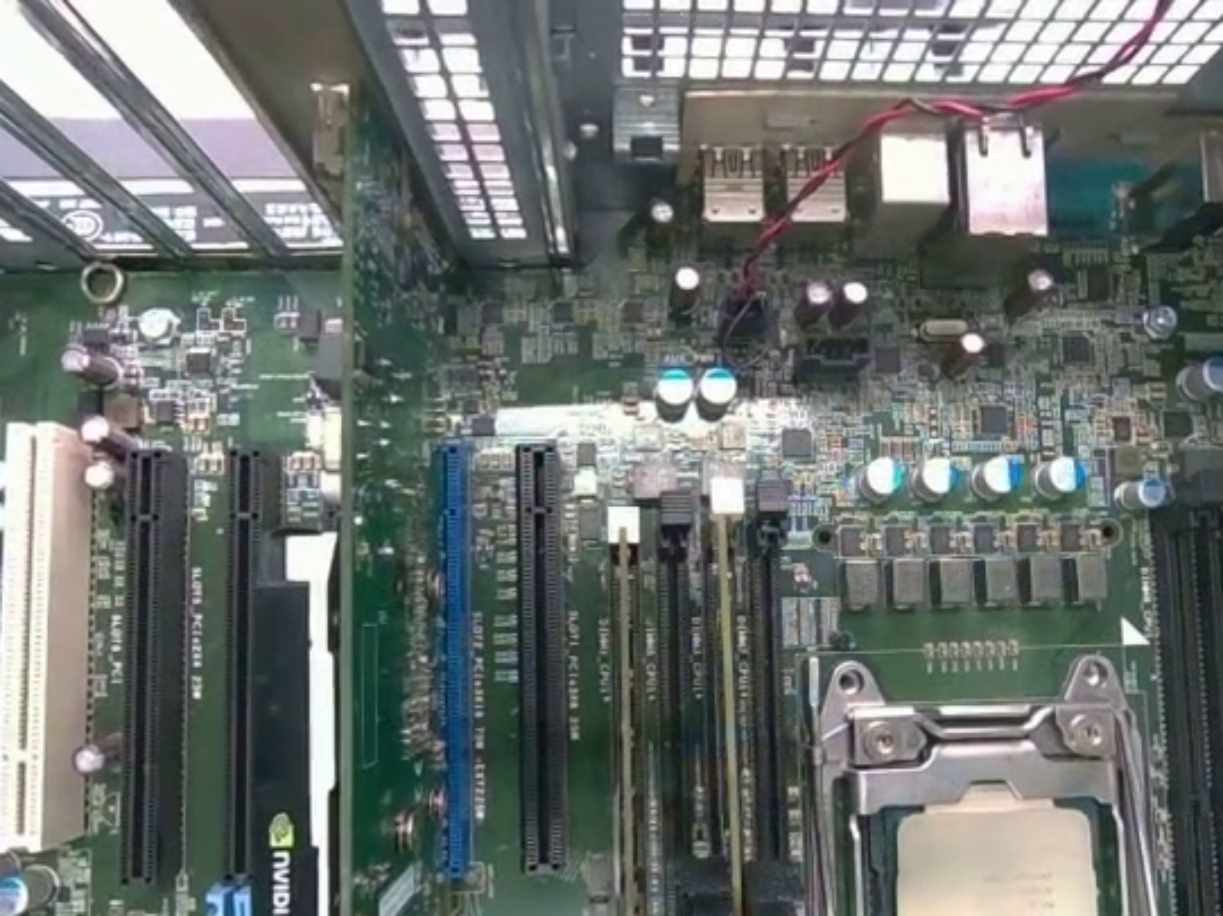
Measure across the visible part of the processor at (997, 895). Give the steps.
Real size ≈ 4.5 cm
Edge pixels: (894, 895), (1099, 895)
Size in the image = 1099 - 894 = 205 px
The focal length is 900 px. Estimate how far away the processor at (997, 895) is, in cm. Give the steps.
Depth = focal length · real size / size in the image = 900 · 4.5 / 205 = 19.8 cm
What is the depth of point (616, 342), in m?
0.203
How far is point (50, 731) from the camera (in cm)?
17.6
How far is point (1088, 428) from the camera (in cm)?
20.7
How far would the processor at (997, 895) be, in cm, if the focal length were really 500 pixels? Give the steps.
Depth = focal length · real size / size in the image = 500 · 4.5 / 205 = 11.0 cm
